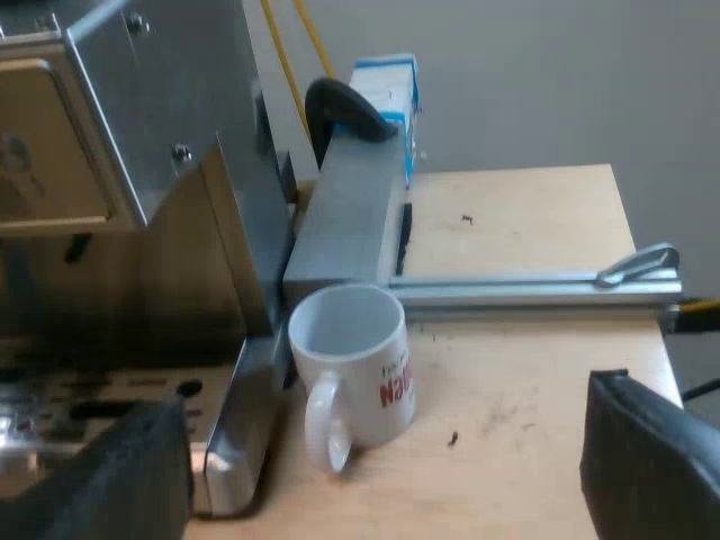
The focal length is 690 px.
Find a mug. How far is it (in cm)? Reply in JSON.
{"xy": [358, 360], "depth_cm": 44.0}
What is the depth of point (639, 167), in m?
1.179
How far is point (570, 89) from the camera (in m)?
1.116
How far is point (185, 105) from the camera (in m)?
0.394
